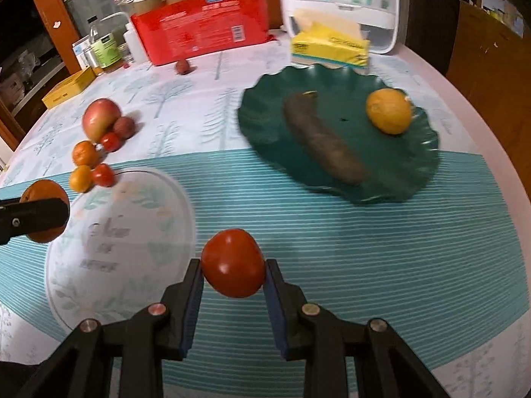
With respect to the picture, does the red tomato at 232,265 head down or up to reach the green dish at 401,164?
up
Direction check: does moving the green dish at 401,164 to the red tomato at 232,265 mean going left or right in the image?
left
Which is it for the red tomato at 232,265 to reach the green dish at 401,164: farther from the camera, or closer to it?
farther
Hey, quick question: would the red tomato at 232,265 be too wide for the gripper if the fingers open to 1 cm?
yep
